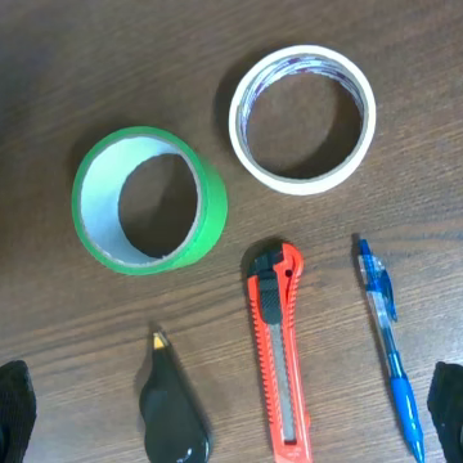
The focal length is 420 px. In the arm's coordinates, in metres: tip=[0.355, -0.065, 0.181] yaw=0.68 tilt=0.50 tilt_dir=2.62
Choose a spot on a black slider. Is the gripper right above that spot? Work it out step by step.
Black slider: at (178, 436)
Going straight down, the gripper lands at: (289, 293)
Gap right in the picture ≈ -0.074 m
Gap up in the picture ≈ -0.097 m
Picture right, in the arm's axes = (cos(yaw), sin(yaw)) = (cos(0.68), sin(0.68)) = (0.778, 0.629)
Picture up, in the arm's axes = (-sin(yaw), cos(yaw)) = (-0.629, 0.778)
Move = gap right × picture right + gap up × picture up = -0.074 × (0.778, 0.629) + (-0.097) × (-0.629, 0.778) = (0.003, -0.122) m
Target = tip + move = (0.355, -0.065) + (0.003, -0.122) = (0.358, -0.187) m
Length of the move = √(0.003² + (-0.122)²) = 0.122 m
Lined up (within 0.02 m)? 0.122 ≥ 0.02, so no
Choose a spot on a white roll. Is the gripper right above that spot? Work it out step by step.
White roll: at (304, 58)
Going straight down, the gripper lands at: (289, 293)
Gap right in the picture ≈ 0.009 m
Gap up in the picture ≈ 0.150 m
Picture right, in the arm's axes = (cos(yaw), sin(yaw)) = (cos(0.68), sin(0.68)) = (0.778, 0.629)
Picture up, in the arm's axes = (-sin(yaw), cos(yaw)) = (-0.629, 0.778)
Move = gap right × picture right + gap up × picture up = 0.009 × (0.778, 0.629) + 0.150 × (-0.629, 0.778) = (-0.087, 0.122) m
Target = tip + move = (0.355, -0.065) + (-0.087, 0.122) = (0.268, 0.057) m
Length of the move = √((-0.087)² + 0.122²) = 0.150 m
Lined up (within 0.02 m)? 0.150 ≥ 0.02, so no
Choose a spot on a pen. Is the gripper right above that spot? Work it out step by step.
Pen: at (374, 274)
Going straight down, the gripper lands at: (289, 293)
Gap right in the picture ≈ 0.053 m
Gap up in the picture ≈ 0.013 m
Picture right, in the arm's axes = (cos(yaw), sin(yaw)) = (cos(0.68), sin(0.68)) = (0.778, 0.629)
Picture up, in the arm's axes = (-sin(yaw), cos(yaw)) = (-0.629, 0.778)
Move = gap right × picture right + gap up × picture up = 0.053 × (0.778, 0.629) + 0.013 × (-0.629, 0.778) = (0.033, 0.043) m
Target = tip + move = (0.355, -0.065) + (0.033, 0.043) = (0.388, -0.022) m
Length of the move = √(0.033² + 0.043²) = 0.054 m
Lined up (within 0.02 m)? 0.054 ≥ 0.02, so no
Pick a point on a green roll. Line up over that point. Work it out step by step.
Green roll: at (131, 145)
Going straight down, the gripper lands at: (289, 293)
Gap right in the picture ≈ -0.100 m
Gap up in the picture ≈ 0.095 m
Picture right, in the arm's axes = (cos(yaw), sin(yaw)) = (cos(0.68), sin(0.68)) = (0.778, 0.629)
Picture up, in the arm's axes = (-sin(yaw), cos(yaw)) = (-0.629, 0.778)
Move = gap right × picture right + gap up × picture up = -0.100 × (0.778, 0.629) + 0.095 × (-0.629, 0.778) = (-0.138, 0.011) m
Target = tip + move = (0.355, -0.065) + (-0.138, 0.011) = (0.217, -0.054) m
Length of the move = √((-0.138)² + 0.011²) = 0.138 m
Lined up already (within 0.02 m)? 0.138 ≥ 0.02, so no
